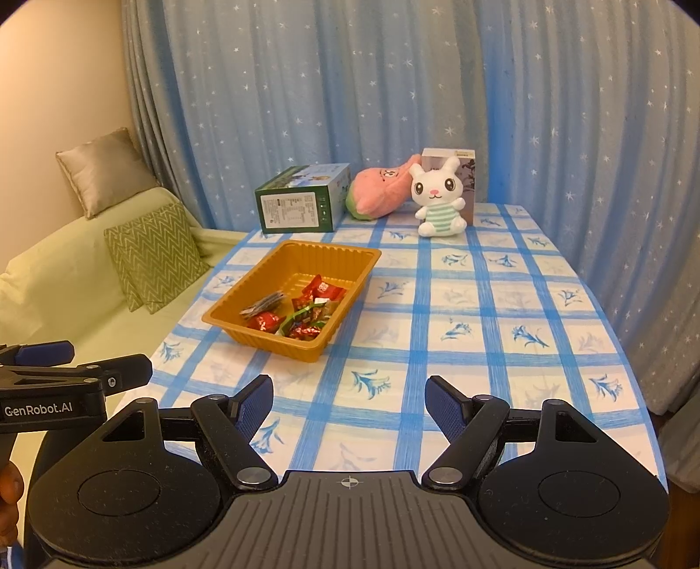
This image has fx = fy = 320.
Query: Which lies at the greater depth: point [243, 468] or point [140, 219]?
Result: Point [140, 219], by depth.
Query: Let me know whether point [582, 251] is farther from the camera than 200 cm. (Y/N)
Result: N.
Query: Which is nearer to the camera, would you say: point [580, 170] or point [150, 128]?
Result: Closer: point [580, 170]
Query: I'd like the distance from the camera to point [187, 92]. Roughly is fine.
Result: I'd estimate 113 cm.
Query: Distance, point [150, 128] to point [187, 92]? Roughly is fine.
Result: roughly 33 cm
Query: For this image, determine the depth of point [259, 96]. Roughly is fine.
Result: 105 cm or so.
